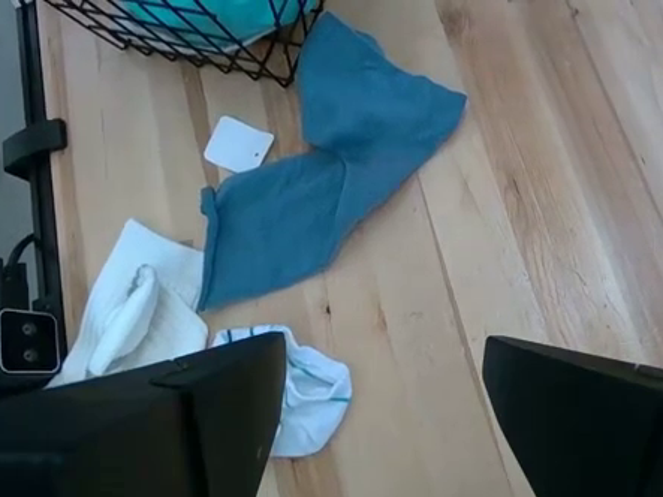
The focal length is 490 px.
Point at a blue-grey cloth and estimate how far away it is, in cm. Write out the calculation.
Position in the image: (332, 180)
Endpoints: (233, 302), (394, 64)
Size in the image = sqrt((394 - 233)**2 + (302 - 64)**2) = 287 px
Physical size ~ 19.0 cm
Distance = focal length * physical size / size in the image = 490 * 19.0 / 287 = 32.4 cm
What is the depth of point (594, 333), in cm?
26.8
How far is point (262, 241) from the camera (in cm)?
32.1
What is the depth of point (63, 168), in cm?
38.7
